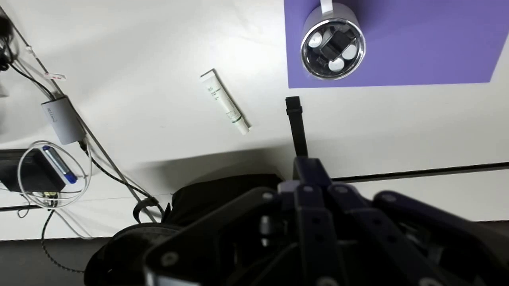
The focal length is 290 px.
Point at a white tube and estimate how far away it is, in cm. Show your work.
Pixel: (224, 99)
Edges: (205, 73), (243, 134)
Size in pixels = sqrt((243 - 205)**2 + (134 - 73)**2) = 72 px
Real size ~ 14.3 cm
Depth = focal length * real size / size in pixels = 290 * 14.3 / 72 = 57.6 cm
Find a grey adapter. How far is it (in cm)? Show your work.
Pixel: (63, 120)
Edges: (54, 100), (75, 141)
Size in pixels = sqrt((75 - 54)**2 + (141 - 100)**2) = 46 px
Real size ~ 10.1 cm
Depth = focal length * real size / size in pixels = 290 * 10.1 / 46 = 63.7 cm
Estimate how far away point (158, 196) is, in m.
0.81
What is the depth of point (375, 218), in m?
0.10
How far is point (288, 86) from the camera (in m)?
0.54
